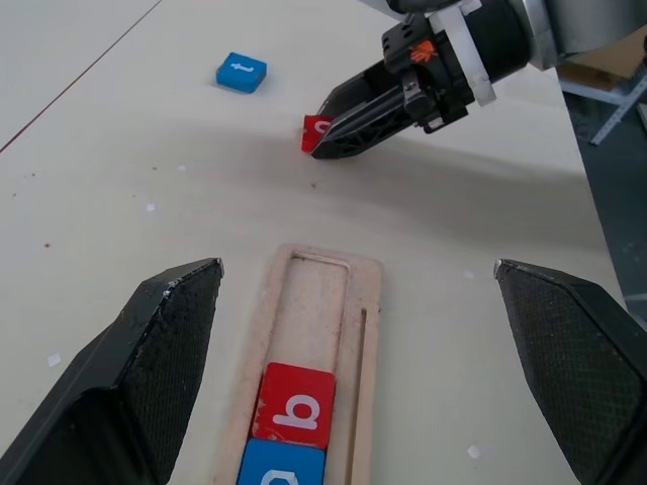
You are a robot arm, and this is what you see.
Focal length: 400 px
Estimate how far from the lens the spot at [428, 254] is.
23.4 centimetres
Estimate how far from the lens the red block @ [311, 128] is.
26.2 centimetres
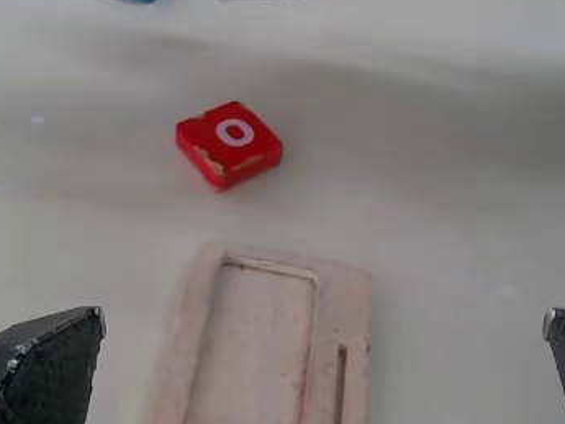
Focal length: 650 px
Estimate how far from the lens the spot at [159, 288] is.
20.4 centimetres
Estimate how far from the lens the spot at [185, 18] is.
29.1 centimetres
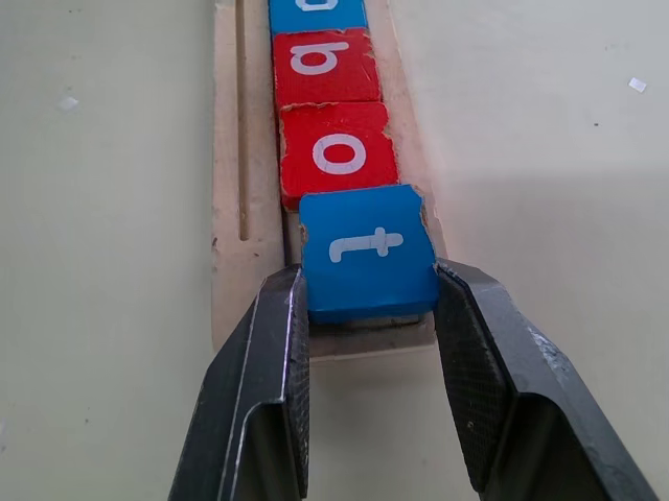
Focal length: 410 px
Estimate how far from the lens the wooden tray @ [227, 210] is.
11.4 centimetres
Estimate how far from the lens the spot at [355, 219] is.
10.0 centimetres
